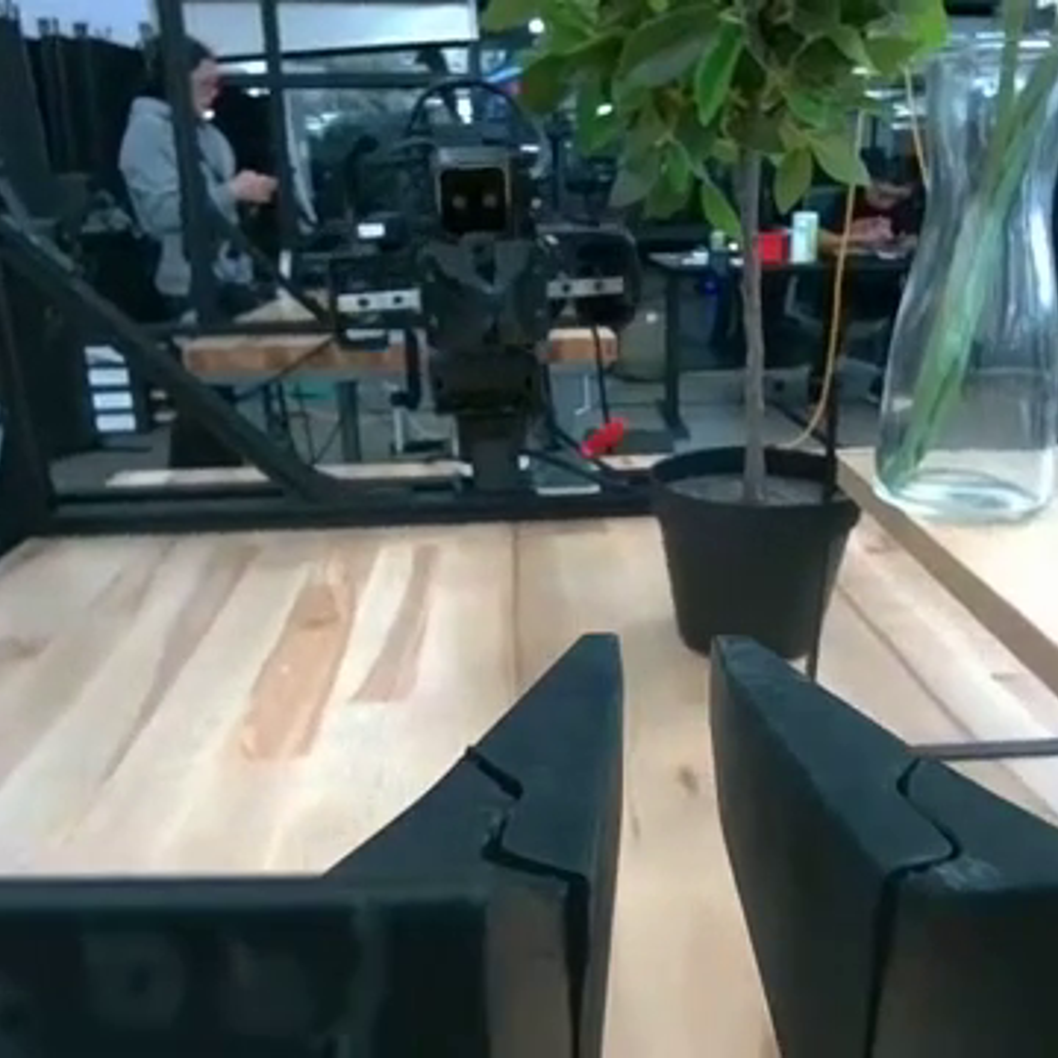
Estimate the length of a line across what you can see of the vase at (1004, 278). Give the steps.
Actual span ≈ 4.4 cm
Endpoints: (913, 272), (1057, 283)
Span in pixels = √((1057 − 913)² + (283 − 272)²) = 144 px
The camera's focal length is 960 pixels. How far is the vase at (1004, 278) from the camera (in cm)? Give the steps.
Distance from the camera = focal length × actual span / span in pixels = 960 × 4.4 / 144 = 29.3 cm
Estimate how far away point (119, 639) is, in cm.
56.8
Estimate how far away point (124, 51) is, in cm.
325.3
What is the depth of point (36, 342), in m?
0.714
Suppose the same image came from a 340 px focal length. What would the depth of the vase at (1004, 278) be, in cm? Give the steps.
Distance from the camera = focal length × actual span / span in pixels = 340 × 4.4 / 144 = 10.4 cm
